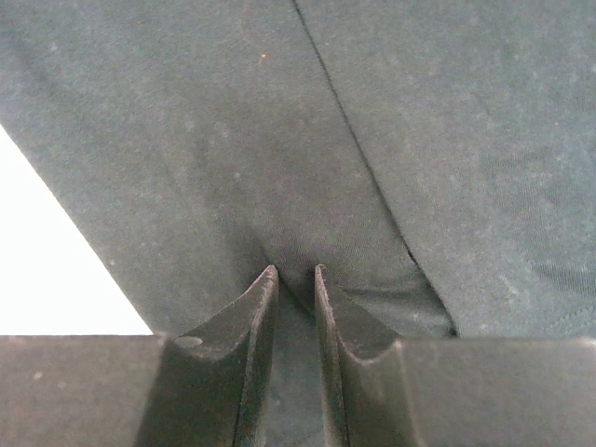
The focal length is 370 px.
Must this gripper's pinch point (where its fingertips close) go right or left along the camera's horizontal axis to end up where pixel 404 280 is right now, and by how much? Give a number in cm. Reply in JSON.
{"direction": "right", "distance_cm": 4.6}

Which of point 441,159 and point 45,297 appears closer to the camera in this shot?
point 441,159

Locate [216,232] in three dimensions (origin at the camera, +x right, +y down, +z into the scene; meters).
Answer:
(-0.034, 0.002, 0.151)

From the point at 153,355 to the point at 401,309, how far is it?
5.29 inches

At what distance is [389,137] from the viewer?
0.460ft

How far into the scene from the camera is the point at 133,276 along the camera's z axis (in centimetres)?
15.5

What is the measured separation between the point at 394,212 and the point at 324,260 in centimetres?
3.4

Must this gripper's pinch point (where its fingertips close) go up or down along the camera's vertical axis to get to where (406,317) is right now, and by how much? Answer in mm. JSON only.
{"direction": "down", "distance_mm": 19}

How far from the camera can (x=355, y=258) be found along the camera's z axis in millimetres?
149

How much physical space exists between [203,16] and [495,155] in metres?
0.121

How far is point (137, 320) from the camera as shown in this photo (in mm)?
163

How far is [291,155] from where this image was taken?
145 mm

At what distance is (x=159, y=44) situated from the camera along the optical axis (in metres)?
0.138

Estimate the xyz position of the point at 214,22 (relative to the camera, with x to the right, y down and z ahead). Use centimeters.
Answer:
(-3.2, -7.7, 13.7)

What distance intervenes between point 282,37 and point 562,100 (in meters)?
0.105

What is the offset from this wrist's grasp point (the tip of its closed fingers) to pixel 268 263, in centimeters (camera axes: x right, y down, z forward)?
(-1.1, -0.4, 0.5)

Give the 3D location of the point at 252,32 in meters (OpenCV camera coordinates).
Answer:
(-0.017, -0.074, 0.138)

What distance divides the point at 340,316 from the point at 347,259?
58mm

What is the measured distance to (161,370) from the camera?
3.8 cm

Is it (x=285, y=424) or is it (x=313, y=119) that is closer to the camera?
(x=313, y=119)

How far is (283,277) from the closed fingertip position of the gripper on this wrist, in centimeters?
0.7

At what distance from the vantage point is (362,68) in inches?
5.39

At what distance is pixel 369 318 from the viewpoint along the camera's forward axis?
0.091 m

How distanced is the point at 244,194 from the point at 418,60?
0.083m

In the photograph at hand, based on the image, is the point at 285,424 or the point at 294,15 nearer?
the point at 294,15
